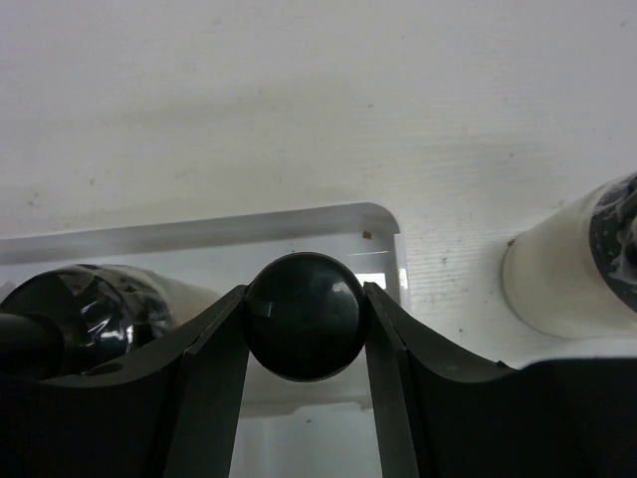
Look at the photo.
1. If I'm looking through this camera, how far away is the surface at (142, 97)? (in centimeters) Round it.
27
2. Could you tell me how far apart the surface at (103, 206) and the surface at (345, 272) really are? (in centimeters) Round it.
20
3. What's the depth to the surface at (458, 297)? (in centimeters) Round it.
22
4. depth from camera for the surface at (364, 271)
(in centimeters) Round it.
23
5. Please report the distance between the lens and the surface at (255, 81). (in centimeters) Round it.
27
